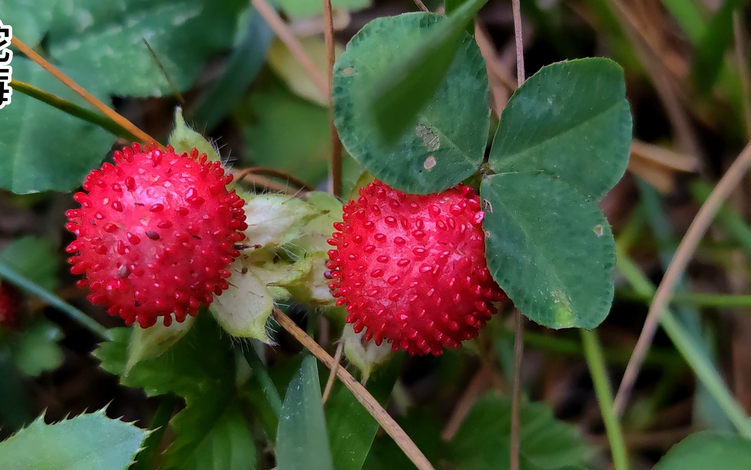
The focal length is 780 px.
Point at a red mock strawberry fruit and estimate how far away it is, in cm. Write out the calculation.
Position in the image: (155, 234)
Endpoints: (107, 308), (206, 156)
Size in the image = sqrt((206 - 107)^2 + (308 - 156)^2) = 181 px
True size: about 1.1 cm
Depth = focal length * true size / size in the image = 780 * 1.1 / 181 = 4.7 cm
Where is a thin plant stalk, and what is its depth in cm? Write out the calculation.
Position in the image: (84, 93)
Endpoints: (12, 39), (162, 147)
Size in the image = sqrt((162 - 12)^2 + (147 - 39)^2) = 185 px
True size: about 1.4 cm
Depth = focal length * true size / size in the image = 780 * 1.4 / 185 = 5.9 cm
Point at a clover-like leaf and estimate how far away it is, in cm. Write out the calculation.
Position in the image: (434, 123)
Endpoints: (366, 25), (455, 183)
Size in the image = sqrt((455 - 366)^2 + (183 - 25)^2) = 181 px
True size: about 1.1 cm
Depth = focal length * true size / size in the image = 780 * 1.1 / 181 = 4.7 cm
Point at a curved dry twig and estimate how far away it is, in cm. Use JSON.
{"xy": [273, 174], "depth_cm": 6.5}
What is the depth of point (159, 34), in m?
0.07
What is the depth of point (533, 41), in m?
0.08
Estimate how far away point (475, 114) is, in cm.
5.1
